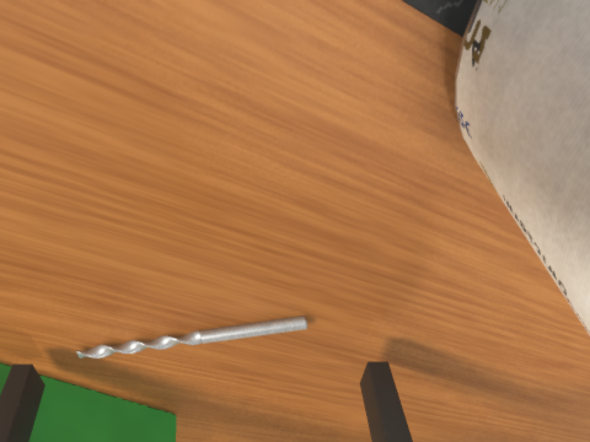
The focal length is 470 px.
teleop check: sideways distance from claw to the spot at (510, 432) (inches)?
Right: 4.8 in.
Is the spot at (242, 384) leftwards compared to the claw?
No.
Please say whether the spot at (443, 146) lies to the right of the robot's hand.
Yes.
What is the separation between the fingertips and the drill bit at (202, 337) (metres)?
Approx. 0.010 m.
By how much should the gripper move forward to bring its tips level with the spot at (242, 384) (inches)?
Approx. 0.4 in.
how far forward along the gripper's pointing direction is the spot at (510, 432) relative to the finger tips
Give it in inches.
Approx. 0.6 in.
